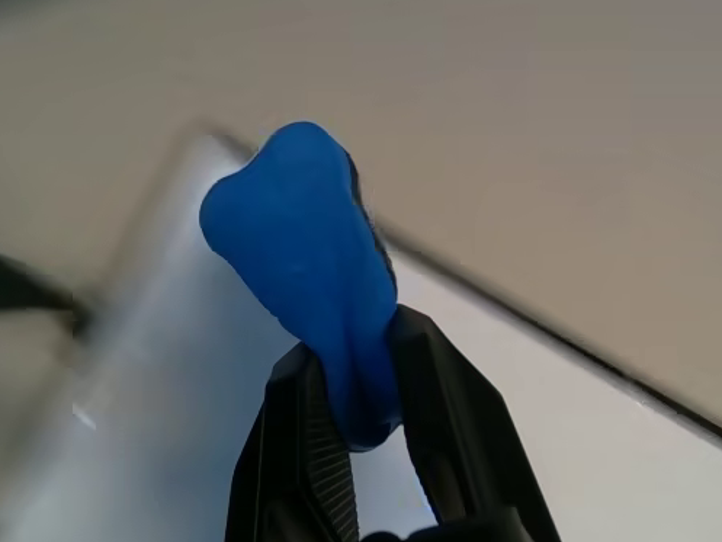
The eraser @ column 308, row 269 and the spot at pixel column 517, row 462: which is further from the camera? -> The eraser @ column 308, row 269.
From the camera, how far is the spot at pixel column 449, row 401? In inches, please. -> About 3.6 inches.
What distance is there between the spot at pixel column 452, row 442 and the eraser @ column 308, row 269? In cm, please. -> About 5.0 centimetres.
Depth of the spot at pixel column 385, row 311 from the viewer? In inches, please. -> About 4.7 inches.
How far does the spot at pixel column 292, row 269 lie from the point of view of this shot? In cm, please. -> About 12.0 centimetres.
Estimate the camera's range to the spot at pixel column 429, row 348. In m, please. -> About 0.103 metres.
